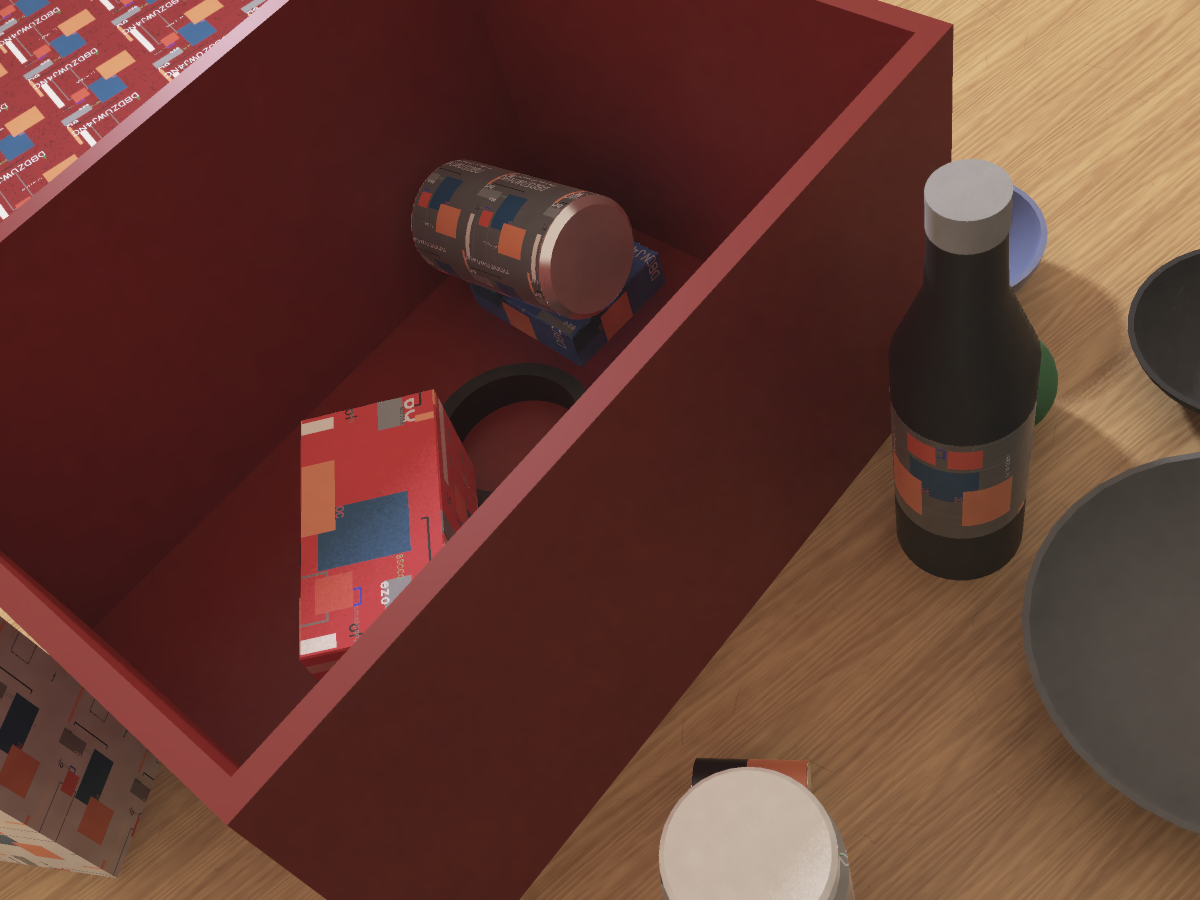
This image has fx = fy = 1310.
what depth is the bottle at (963, 384) at 50.8 cm
Depth of the point at (425, 457) from the viewer? 61.0 cm
What's the distance from my viewpoint to the can at (524, 237)? 67.0 cm
